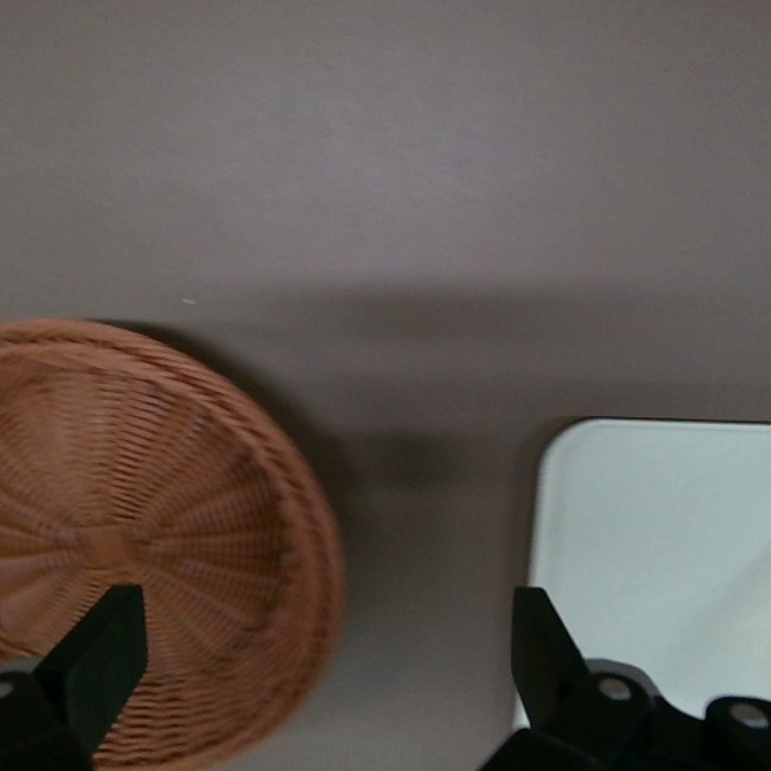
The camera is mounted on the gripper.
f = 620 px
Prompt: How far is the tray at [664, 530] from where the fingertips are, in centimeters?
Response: 29.2 centimeters

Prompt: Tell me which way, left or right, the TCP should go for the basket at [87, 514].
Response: left

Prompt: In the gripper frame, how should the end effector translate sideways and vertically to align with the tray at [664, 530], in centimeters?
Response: right 18.9 centimeters, down 6.9 centimeters

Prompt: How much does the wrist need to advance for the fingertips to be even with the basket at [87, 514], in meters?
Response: 0.216 meters

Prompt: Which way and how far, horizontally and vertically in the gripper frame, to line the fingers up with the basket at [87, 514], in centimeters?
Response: left 16.8 centimeters, down 5.9 centimeters

